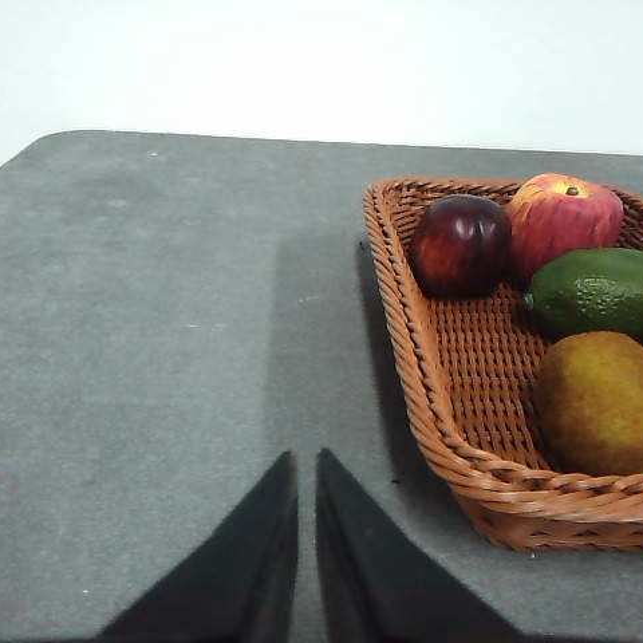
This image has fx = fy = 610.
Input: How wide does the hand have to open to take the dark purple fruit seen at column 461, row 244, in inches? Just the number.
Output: 2.4
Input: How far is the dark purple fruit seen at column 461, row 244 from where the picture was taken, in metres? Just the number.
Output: 0.365
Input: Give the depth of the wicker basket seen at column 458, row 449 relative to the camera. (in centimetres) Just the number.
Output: 20.6
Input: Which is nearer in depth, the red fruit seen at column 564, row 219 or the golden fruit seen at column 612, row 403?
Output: golden fruit
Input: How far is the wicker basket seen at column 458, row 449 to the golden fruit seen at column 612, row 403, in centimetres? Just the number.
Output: 8.4
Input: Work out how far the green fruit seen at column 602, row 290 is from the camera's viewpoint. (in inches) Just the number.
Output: 12.9
